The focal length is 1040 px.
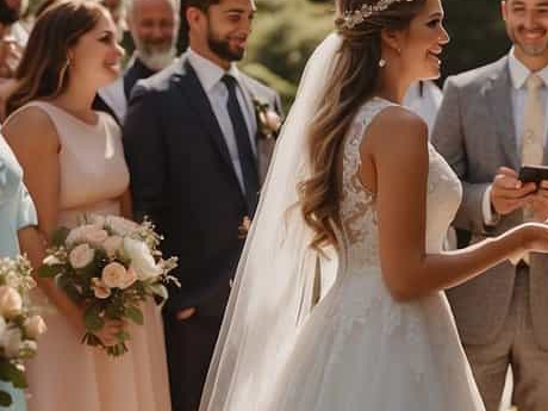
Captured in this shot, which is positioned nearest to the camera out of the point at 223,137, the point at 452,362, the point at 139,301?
the point at 452,362

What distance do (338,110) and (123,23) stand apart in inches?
236

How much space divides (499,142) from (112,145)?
1.92 m

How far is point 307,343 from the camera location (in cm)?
391

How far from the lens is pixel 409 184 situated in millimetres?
3712

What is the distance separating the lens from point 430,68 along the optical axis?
409 centimetres

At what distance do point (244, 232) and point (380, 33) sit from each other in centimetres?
190

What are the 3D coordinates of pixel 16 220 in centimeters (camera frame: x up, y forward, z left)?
(-6, 454, 106)

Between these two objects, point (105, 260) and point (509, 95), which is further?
point (509, 95)

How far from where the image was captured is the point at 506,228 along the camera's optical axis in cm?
522

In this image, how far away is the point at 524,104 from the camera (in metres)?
5.25

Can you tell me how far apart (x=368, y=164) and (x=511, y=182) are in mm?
919

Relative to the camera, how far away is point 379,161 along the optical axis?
3.74m

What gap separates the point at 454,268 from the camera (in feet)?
12.5

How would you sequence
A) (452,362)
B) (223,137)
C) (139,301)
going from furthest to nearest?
(223,137) > (139,301) > (452,362)

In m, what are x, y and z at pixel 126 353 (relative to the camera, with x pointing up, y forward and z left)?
(-0.68, 4.95, 0.67)

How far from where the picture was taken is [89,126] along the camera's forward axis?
5130 mm

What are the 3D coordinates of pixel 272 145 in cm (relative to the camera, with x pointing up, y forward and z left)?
(35, 607, 0)

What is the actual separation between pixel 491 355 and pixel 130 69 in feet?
12.3

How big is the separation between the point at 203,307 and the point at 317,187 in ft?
5.84

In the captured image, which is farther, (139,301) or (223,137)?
(223,137)

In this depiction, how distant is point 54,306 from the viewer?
185 inches
